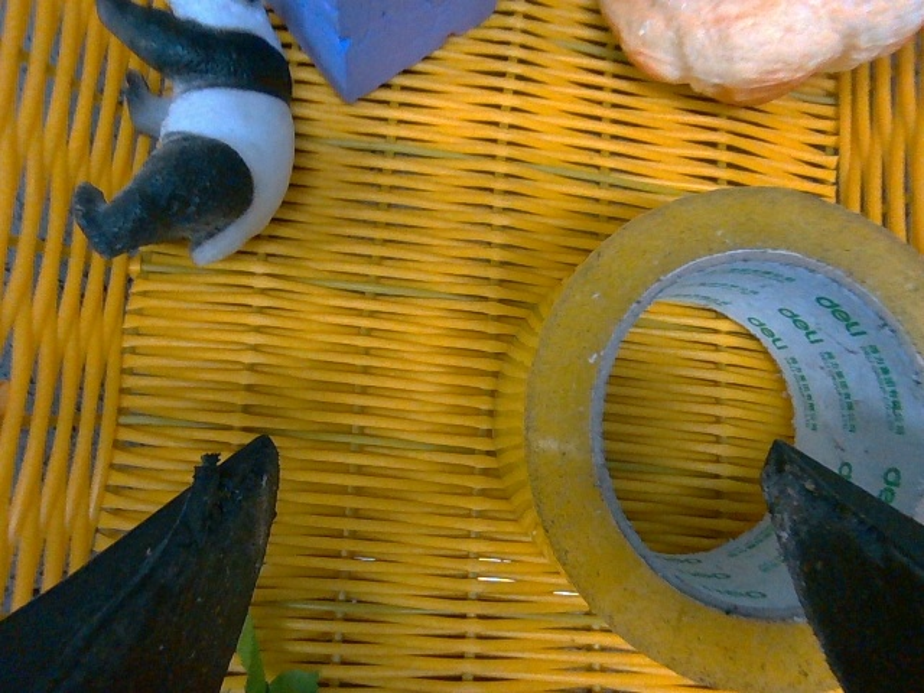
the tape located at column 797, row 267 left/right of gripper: right
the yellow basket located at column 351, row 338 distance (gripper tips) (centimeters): 8.0
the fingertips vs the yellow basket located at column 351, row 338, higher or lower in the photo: lower
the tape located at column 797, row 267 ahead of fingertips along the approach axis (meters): 0.044
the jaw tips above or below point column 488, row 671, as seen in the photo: above
